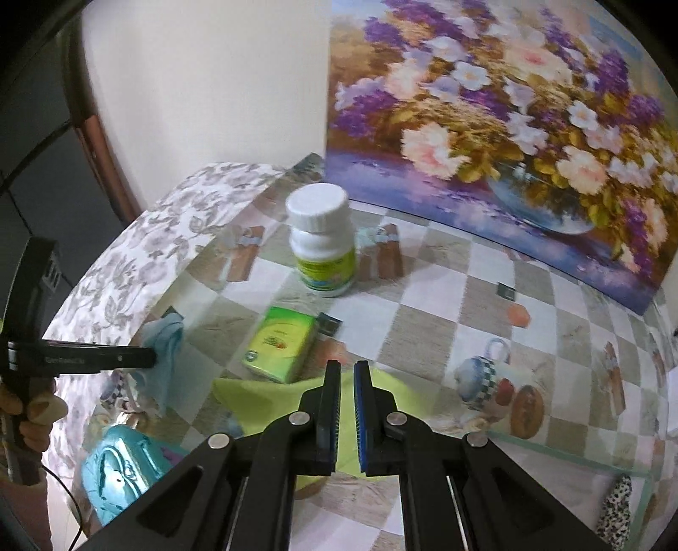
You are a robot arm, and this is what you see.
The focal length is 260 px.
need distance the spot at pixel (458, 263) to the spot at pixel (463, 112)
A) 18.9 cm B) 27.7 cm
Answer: A
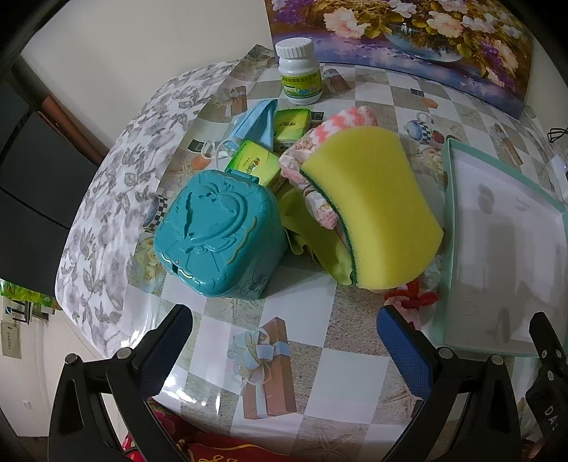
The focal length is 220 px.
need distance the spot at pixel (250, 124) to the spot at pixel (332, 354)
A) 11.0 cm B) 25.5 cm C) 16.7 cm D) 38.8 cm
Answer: B
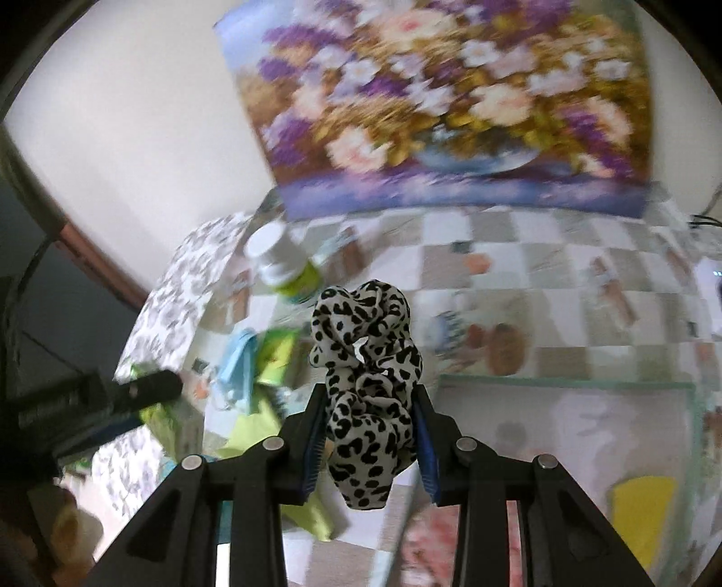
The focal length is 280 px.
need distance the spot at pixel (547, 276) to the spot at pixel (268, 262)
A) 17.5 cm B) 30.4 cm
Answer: B
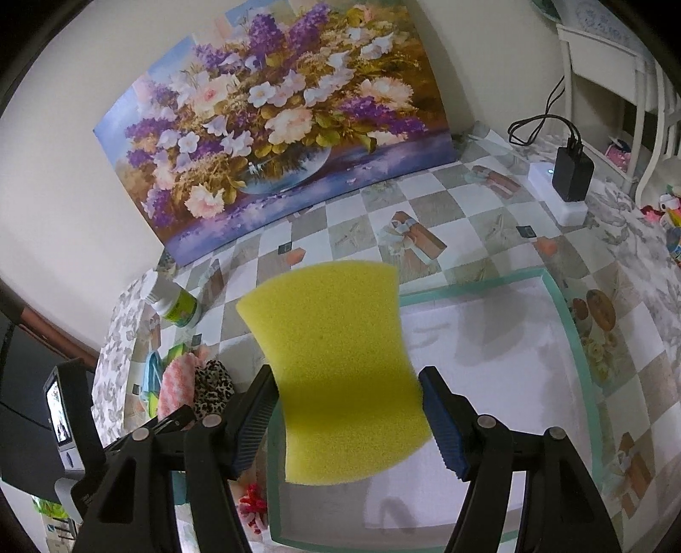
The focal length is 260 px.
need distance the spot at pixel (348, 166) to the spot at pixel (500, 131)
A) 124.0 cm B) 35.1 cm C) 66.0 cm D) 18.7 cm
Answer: B
